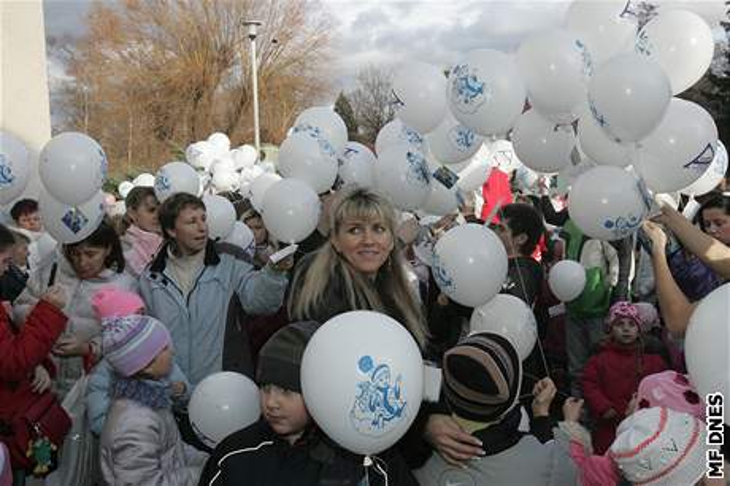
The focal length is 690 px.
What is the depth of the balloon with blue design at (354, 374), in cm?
169.0
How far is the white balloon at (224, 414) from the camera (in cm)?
238.7
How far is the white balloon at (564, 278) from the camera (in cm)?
419.1
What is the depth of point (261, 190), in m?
5.43
